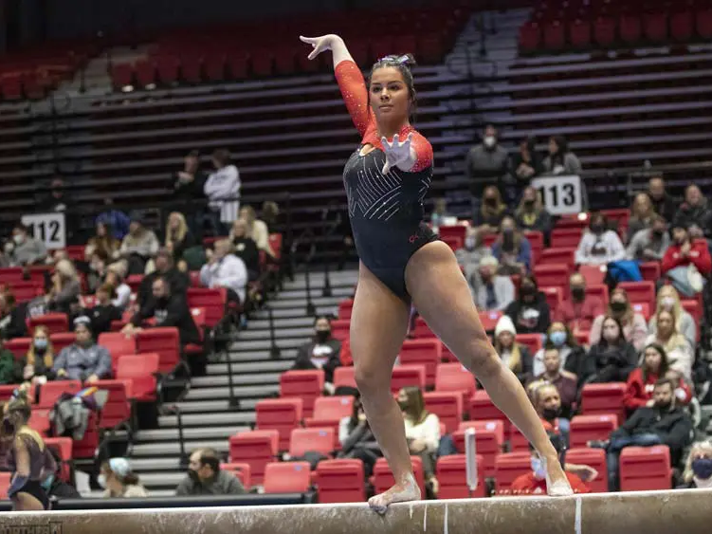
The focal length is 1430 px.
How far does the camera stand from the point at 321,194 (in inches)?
778

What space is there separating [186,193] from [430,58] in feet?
15.4

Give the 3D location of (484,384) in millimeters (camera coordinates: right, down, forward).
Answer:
(462, 421, 5115)

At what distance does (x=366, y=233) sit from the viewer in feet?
16.6

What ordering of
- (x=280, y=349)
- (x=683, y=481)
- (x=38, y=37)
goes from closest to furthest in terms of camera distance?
(x=683, y=481)
(x=280, y=349)
(x=38, y=37)

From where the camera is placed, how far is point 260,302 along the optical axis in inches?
627

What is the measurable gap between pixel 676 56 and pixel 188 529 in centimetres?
1520

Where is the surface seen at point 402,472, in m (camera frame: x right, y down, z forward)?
(0.17, 0.75, 5.18)

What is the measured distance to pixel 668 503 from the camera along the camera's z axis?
189 inches

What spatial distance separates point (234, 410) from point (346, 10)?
35.9 feet

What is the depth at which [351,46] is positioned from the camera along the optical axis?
20571 millimetres

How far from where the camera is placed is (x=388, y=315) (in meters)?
5.08

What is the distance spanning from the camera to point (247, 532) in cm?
507

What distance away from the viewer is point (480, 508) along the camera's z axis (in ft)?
16.1

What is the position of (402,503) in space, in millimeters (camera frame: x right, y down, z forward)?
(163, 827, 5009)

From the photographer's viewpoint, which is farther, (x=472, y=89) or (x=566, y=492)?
(x=472, y=89)

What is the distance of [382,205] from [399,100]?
1.24ft

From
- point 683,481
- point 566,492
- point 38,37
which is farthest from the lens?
point 38,37

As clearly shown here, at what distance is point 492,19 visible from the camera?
21.7 metres

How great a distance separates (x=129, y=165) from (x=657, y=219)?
936 centimetres

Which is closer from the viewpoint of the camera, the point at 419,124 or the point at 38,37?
the point at 419,124

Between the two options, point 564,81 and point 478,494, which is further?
point 564,81

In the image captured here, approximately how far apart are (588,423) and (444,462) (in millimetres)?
1204
